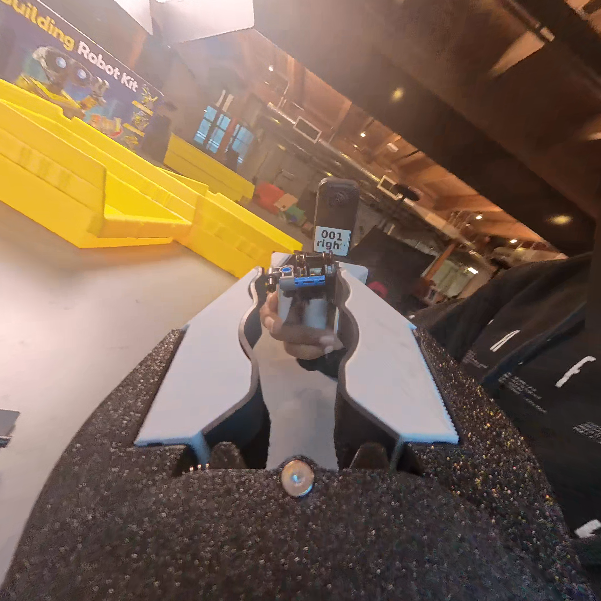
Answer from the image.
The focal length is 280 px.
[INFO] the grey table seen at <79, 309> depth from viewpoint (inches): 9.7
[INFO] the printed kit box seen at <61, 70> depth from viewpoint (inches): 18.2
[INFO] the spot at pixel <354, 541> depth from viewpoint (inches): 1.7
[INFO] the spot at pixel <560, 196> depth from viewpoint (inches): 142.5
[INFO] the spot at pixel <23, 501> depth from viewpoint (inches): 5.0
